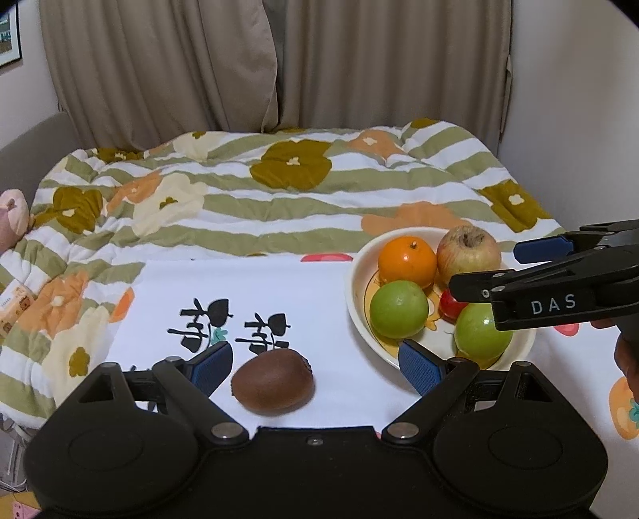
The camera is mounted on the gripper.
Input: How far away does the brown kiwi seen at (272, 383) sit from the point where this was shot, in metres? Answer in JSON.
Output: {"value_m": 0.213}
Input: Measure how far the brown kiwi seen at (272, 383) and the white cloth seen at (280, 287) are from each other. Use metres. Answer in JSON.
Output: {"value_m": 0.131}
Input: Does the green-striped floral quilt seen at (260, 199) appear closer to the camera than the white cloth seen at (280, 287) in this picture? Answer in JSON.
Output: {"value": false}
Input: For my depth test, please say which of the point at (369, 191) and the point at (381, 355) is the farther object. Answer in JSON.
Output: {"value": "point at (369, 191)"}
